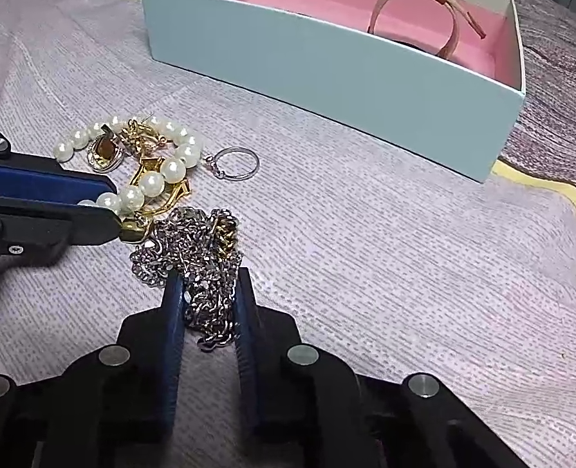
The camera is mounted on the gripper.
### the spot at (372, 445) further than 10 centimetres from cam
No

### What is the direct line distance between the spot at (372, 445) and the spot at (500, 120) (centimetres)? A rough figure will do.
Taking depth into account, the spot at (372, 445) and the spot at (500, 120) are 13 centimetres apart.

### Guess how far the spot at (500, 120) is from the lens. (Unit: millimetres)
From the viewpoint of this photo, the spot at (500, 120) is 139 millimetres away.

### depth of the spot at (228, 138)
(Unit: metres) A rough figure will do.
The depth of the spot at (228, 138) is 0.17 metres.

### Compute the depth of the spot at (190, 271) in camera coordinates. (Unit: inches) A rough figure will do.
The spot at (190, 271) sits 5 inches from the camera.

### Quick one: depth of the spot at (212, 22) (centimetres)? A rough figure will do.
The spot at (212, 22) lies at roughly 17 centimetres from the camera.

